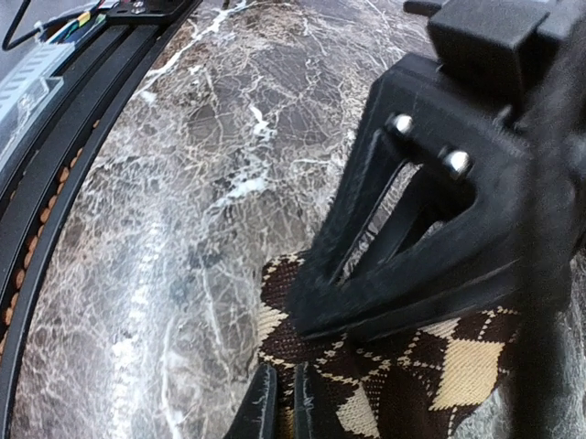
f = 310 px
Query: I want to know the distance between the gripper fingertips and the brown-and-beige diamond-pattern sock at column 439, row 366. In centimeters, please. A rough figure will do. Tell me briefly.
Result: The brown-and-beige diamond-pattern sock at column 439, row 366 sits 6cm from the gripper's fingertips.
